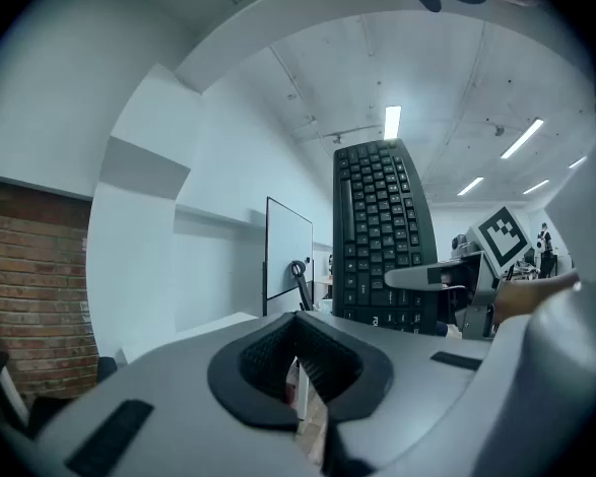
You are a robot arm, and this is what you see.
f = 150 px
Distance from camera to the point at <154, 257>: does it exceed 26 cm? yes
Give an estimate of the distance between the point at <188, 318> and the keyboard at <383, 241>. about 88.1 cm
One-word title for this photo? Keyboard
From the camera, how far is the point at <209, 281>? about 76.2 cm
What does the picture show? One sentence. A wide-angle view from a gripper shows a black keyboard held upright in a white-walled room with ceiling lights and a patch of brick wall.
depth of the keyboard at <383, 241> about 21.8 cm
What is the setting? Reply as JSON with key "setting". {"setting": "indoor room with white walls, a brick section and ceiling lights"}
